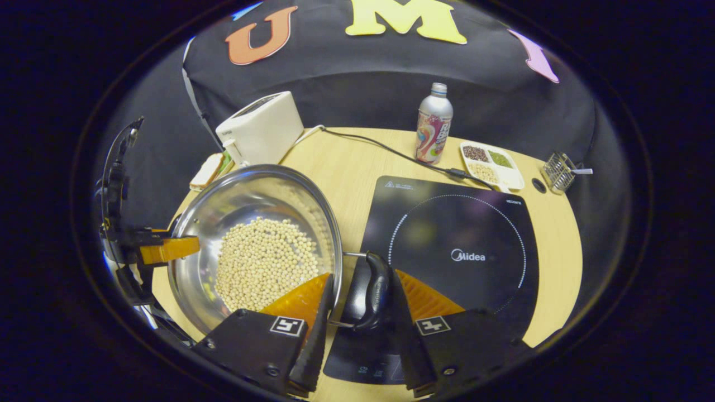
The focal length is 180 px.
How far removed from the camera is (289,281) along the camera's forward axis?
18.7 centimetres

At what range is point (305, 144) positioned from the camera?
1.579ft

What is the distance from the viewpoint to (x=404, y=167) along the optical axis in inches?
15.14

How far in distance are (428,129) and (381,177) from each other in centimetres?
15.1

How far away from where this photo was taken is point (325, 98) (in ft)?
1.54

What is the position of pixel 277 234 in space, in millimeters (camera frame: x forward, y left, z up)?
(229, 112, -46)

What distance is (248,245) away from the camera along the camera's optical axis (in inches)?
8.60

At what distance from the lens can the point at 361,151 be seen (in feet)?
1.43

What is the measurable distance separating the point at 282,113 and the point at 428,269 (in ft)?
1.62

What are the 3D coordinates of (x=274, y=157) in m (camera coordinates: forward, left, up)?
(0.397, 0.206, 0.131)

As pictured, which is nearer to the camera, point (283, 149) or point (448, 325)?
point (448, 325)

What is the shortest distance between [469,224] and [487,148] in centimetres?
33.2

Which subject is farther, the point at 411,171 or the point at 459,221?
the point at 411,171

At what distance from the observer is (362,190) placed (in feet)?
1.15

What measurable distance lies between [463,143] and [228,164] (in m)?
0.67

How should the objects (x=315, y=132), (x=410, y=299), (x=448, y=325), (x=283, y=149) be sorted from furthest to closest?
(x=315, y=132)
(x=283, y=149)
(x=410, y=299)
(x=448, y=325)

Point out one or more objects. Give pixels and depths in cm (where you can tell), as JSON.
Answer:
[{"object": "small divided dish", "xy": [491, 159], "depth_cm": 35.6}, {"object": "black cooktop", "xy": [463, 245], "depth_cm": 20.5}, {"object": "bottle", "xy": [434, 125], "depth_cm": 29.4}, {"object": "wire basket", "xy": [558, 170]}]

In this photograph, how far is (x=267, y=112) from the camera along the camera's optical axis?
1.067 feet
